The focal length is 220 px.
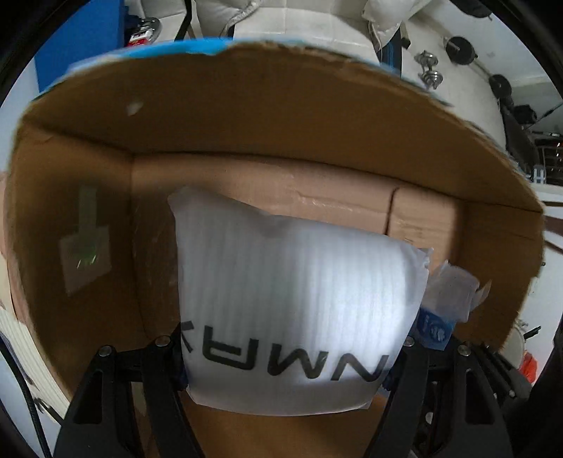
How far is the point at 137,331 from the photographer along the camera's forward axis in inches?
5.90

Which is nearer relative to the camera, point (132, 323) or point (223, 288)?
point (223, 288)

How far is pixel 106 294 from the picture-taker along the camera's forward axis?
111 mm

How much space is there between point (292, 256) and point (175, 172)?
0.123 m

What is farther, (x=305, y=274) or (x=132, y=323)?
(x=132, y=323)

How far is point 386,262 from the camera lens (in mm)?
76

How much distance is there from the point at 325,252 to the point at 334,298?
0.054 ft

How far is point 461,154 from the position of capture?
3.35 inches

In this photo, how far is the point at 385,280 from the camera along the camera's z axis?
75 mm

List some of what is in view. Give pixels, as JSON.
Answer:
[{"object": "open cardboard box", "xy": [246, 116]}, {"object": "label", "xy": [84, 260]}]

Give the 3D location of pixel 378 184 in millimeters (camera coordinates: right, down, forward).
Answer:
(82, -45, 170)

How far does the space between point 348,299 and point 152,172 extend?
0.158 m

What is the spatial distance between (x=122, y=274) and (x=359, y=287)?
0.163 meters

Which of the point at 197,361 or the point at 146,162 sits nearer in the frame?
the point at 197,361

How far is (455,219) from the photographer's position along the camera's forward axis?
0.182 m

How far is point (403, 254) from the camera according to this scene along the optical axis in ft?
0.255

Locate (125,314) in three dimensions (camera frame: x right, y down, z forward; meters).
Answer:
(-0.127, 0.063, 0.134)

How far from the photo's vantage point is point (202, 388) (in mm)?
69
